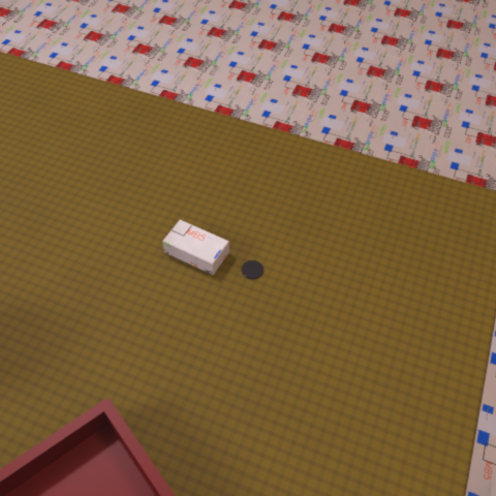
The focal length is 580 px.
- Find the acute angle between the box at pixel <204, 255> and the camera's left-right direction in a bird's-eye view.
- 28 deg
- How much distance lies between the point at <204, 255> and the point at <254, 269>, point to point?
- 5 cm
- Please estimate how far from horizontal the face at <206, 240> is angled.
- 0 deg
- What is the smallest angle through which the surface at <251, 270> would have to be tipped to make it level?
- 0 deg
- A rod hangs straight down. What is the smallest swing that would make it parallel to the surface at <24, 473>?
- 1 deg
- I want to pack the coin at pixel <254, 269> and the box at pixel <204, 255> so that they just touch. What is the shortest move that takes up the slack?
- 2 cm
